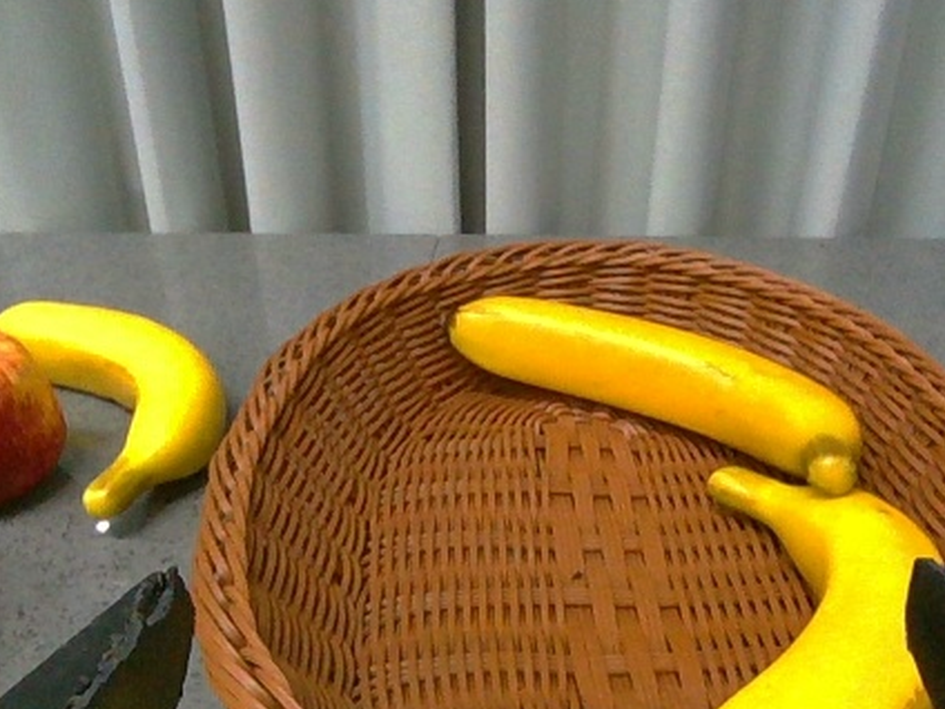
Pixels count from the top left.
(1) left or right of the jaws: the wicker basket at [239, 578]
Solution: Left.
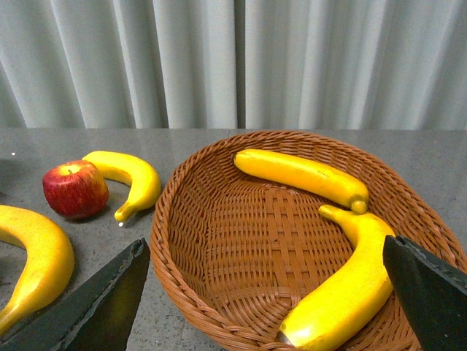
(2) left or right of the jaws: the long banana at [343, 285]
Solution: Right.
